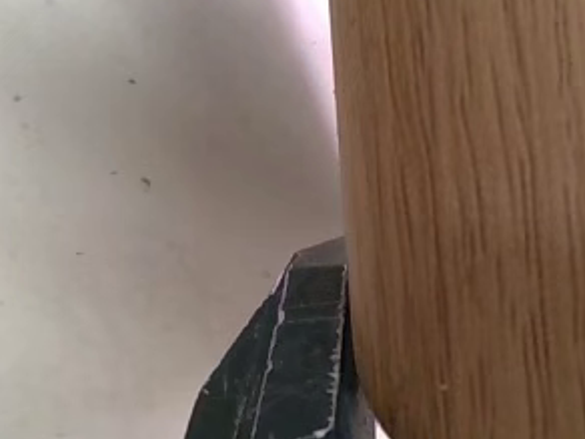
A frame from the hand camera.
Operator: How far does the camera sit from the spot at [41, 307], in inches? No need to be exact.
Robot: 6 inches
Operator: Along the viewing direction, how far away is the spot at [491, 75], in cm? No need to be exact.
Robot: 6 centimeters
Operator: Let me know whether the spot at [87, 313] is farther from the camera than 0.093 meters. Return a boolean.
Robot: True
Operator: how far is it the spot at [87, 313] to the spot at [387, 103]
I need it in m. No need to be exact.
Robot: 0.10 meters
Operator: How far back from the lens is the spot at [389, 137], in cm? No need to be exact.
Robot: 6 centimeters
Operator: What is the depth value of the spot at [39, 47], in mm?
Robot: 160 millimeters
